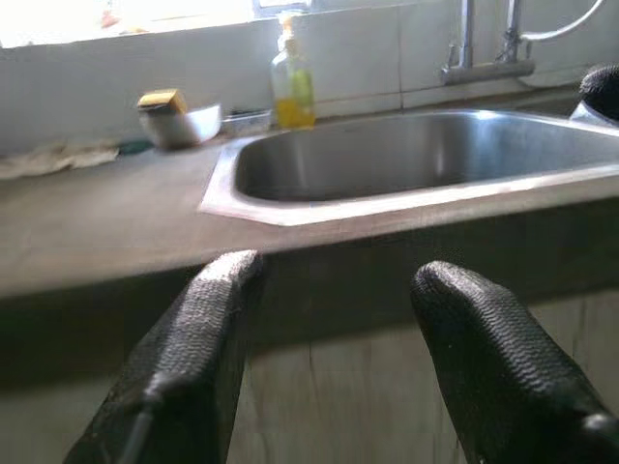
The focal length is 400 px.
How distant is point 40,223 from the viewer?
36.2 cm

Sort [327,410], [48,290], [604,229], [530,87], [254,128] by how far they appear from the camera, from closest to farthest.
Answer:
[48,290] < [604,229] < [327,410] < [254,128] < [530,87]

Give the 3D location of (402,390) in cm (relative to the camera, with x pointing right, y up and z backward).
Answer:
(7.7, -13.9, -33.7)

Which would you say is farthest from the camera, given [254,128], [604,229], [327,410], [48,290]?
[254,128]

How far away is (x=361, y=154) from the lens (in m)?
0.74

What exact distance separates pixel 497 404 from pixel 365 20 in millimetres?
786

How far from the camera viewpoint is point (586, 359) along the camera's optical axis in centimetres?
35.2

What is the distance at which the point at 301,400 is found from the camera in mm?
327

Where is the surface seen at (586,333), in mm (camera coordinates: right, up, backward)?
(238, -92, -340)

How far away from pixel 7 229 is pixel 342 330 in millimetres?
322

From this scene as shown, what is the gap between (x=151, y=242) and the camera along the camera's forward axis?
0.936ft

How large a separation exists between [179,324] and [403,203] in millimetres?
245

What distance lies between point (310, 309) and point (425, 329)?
0.17 metres

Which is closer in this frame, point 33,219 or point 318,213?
point 318,213

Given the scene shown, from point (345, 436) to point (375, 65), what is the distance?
0.66 metres

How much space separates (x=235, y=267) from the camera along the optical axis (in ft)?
0.28

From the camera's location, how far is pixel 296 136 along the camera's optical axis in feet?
2.32

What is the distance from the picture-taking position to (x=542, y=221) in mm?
260

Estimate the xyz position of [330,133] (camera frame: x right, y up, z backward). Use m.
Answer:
(0.031, 0.177, -0.727)

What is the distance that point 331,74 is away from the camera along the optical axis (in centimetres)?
75.5

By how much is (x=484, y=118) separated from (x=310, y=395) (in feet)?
1.81

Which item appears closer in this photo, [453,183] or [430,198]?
[430,198]
